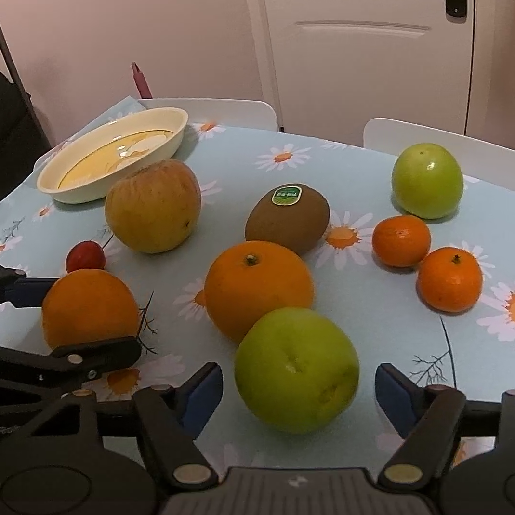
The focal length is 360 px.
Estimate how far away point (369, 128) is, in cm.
31.1
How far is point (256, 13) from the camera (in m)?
1.07
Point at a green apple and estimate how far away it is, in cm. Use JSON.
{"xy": [297, 369], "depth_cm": 13.0}
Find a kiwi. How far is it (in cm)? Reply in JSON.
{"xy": [288, 218], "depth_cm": 21.6}
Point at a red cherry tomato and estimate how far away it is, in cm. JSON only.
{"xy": [85, 256], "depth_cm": 23.5}
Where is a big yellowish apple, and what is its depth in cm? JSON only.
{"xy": [153, 206], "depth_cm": 21.9}
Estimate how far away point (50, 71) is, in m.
0.63
